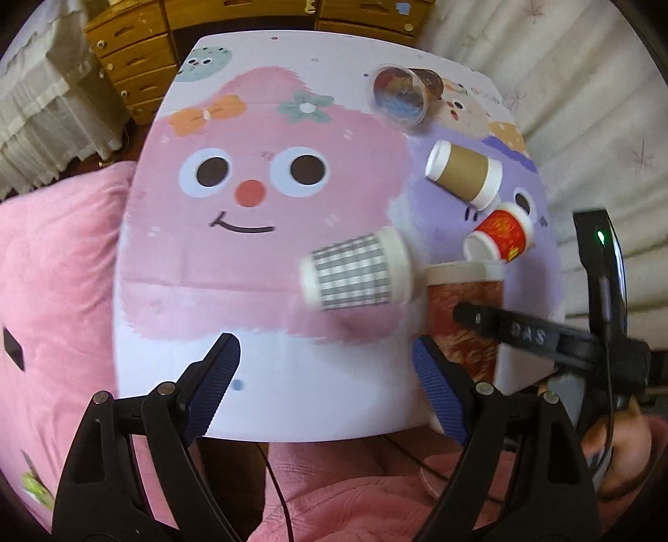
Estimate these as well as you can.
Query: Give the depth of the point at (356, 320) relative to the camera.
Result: Roughly 28.6 centimeters from the viewpoint.
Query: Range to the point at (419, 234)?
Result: I'd estimate 32.3 centimeters.
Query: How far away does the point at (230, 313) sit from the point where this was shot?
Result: Its depth is about 26.5 centimeters.
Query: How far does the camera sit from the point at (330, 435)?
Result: 25.4 centimeters, roughly.
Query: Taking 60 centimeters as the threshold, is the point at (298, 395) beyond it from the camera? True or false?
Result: false
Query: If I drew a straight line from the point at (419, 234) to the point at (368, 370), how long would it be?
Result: That's roughly 18.2 centimeters.
